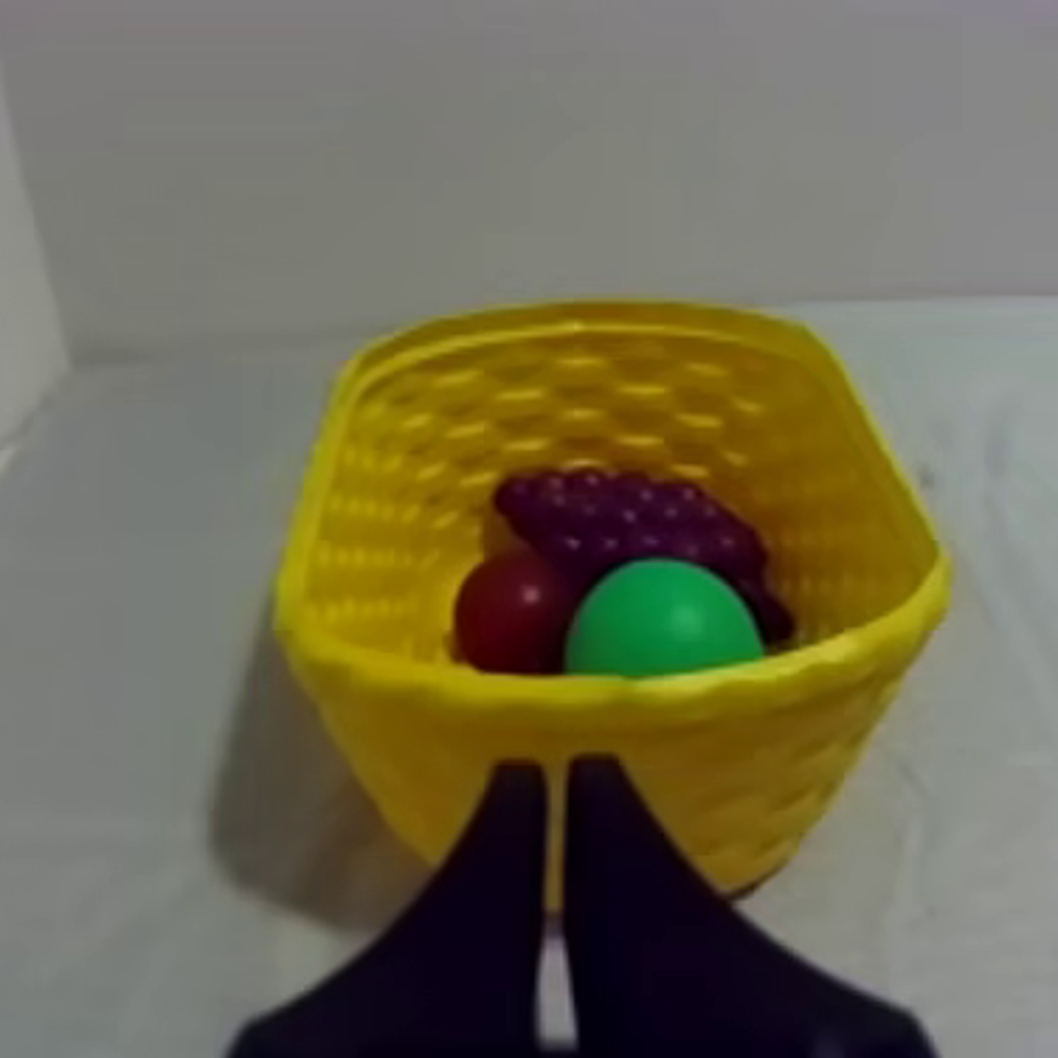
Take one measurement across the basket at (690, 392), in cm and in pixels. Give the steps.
Actual size ≈ 18.5 cm
Edge pixels: (285, 556), (937, 620)
Size in pixels = sqrt((937 - 285)^2 + (620 - 556)^2) = 655 px
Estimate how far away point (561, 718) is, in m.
0.253
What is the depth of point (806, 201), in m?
0.637
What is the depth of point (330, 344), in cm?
68.7
